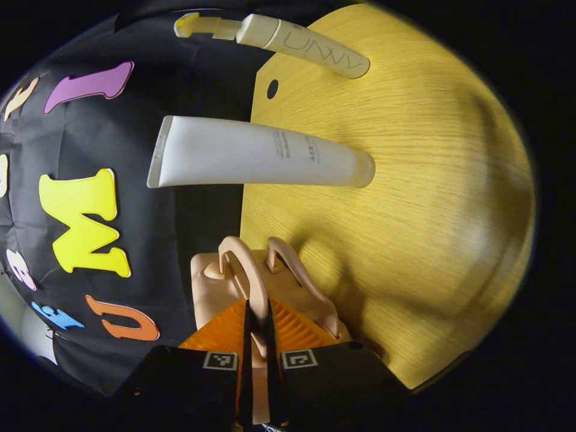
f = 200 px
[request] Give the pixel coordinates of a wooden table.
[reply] (416, 210)
